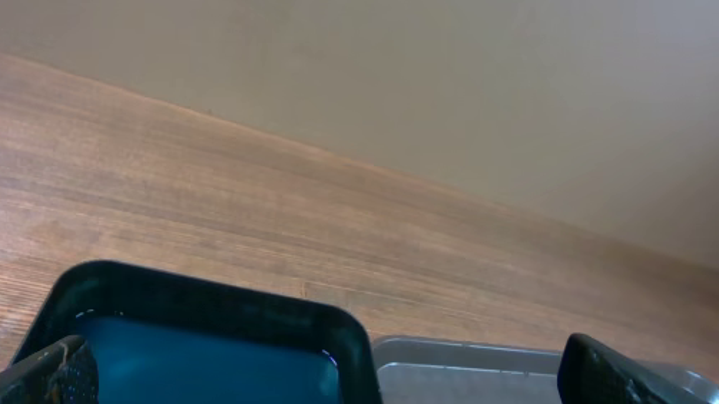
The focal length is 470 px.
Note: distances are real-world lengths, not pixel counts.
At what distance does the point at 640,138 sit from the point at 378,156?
38.2cm

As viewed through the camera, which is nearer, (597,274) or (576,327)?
(576,327)

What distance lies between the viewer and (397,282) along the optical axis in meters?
0.44

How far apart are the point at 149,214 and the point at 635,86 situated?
630 mm

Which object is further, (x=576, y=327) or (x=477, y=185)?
(x=477, y=185)

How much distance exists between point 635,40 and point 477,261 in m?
0.35

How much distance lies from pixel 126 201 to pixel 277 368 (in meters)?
0.20

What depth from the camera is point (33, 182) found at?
35.5 centimetres

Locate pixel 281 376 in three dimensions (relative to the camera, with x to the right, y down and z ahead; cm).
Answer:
(-5.0, 11.1, 29.5)

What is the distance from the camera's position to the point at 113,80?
54.7cm

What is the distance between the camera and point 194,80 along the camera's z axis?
0.56 m

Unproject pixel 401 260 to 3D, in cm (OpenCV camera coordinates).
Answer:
(4.2, 5.8, 47.5)

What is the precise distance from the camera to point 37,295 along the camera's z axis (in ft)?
0.90

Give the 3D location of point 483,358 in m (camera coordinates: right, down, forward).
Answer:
(0.100, 0.127, 0.386)

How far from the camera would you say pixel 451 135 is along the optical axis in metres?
0.65

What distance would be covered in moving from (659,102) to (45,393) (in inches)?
30.29

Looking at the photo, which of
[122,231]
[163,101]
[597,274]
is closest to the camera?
[122,231]

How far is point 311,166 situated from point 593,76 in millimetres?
391

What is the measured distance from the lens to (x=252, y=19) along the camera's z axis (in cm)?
53.0

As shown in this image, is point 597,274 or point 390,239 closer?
point 390,239

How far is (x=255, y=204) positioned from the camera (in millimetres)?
457

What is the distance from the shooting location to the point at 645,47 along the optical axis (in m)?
0.61

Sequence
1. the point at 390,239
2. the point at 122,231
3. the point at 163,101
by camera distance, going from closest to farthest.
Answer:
the point at 122,231, the point at 390,239, the point at 163,101
